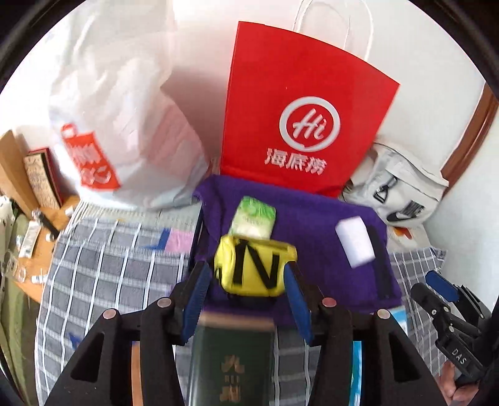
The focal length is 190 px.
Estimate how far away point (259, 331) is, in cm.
16.2
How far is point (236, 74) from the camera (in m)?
0.178
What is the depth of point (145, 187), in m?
0.223
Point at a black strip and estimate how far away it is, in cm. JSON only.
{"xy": [382, 269], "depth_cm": 25.6}
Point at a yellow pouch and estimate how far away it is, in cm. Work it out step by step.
Pixel: (248, 265)
Opposite edges: (250, 296), (258, 239)
Apparent size = √((258 - 250)² + (296 - 239)²) = 58 px
Actual size ≈ 7.4 cm
Distance from the camera = focal length × actual size / apparent size = 190 × 7.4 / 58 = 24.2 cm
